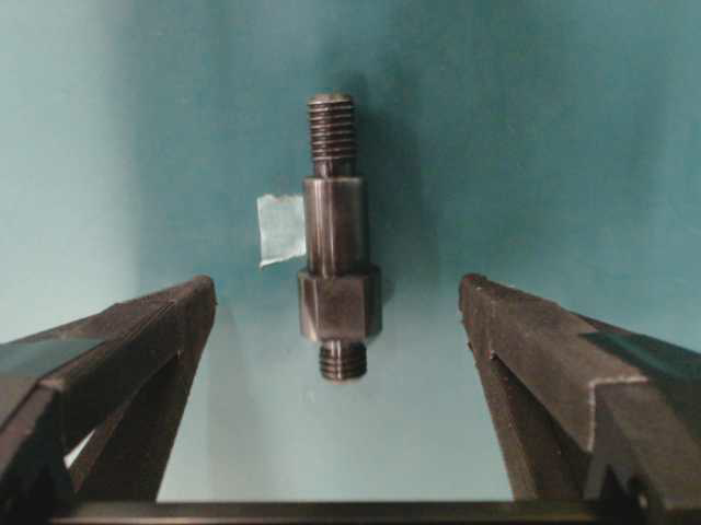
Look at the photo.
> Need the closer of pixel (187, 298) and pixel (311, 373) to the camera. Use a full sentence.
When pixel (187, 298) and pixel (311, 373) are compared by distance to the camera, the closer is pixel (187, 298).
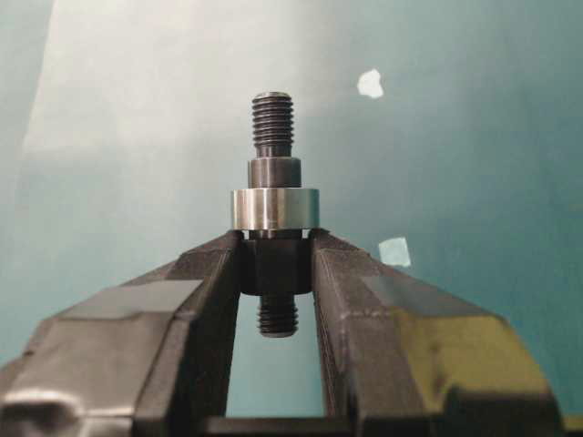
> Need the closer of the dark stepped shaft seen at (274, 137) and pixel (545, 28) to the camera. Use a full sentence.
When the dark stepped shaft seen at (274, 137) and pixel (545, 28) are compared by distance to the camera, the closer is the dark stepped shaft seen at (274, 137).
